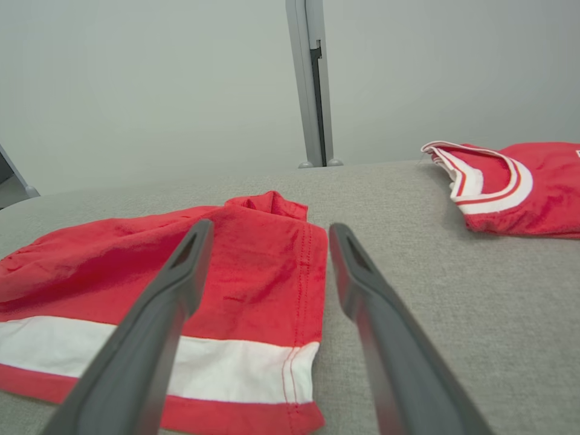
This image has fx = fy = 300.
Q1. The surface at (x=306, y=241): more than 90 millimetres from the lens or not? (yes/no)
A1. Yes

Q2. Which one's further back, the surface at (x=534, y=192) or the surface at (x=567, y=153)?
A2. The more distant is the surface at (x=567, y=153).

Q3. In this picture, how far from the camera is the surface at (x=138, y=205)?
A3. The depth is 426 millimetres.

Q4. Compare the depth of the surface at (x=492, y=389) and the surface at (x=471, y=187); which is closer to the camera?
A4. That would be the surface at (x=492, y=389).

